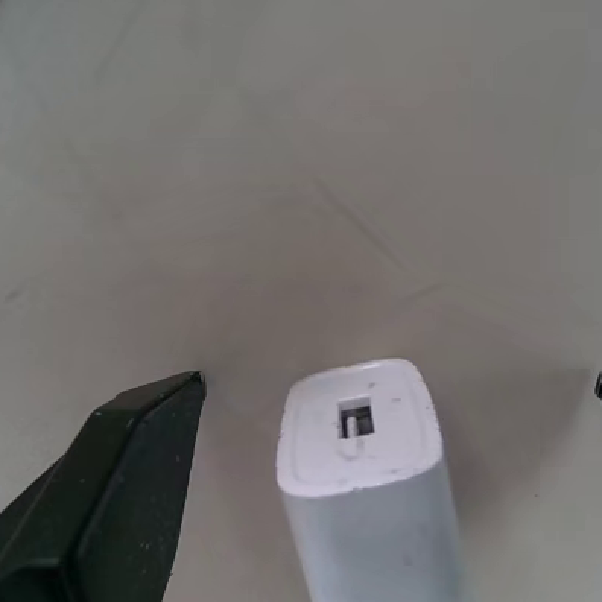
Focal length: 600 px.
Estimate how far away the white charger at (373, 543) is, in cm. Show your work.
Physical size ~ 2.3 cm
Endpoints: (300, 556), (458, 528)
Size in the image = sqrt((458 - 300)**2 + (556 - 528)**2) = 160 px
Distance from the camera = focal length * physical size / size in the image = 600 * 2.3 / 160 = 8.6 cm
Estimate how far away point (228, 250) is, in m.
0.098
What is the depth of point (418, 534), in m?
0.082
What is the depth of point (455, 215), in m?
0.098
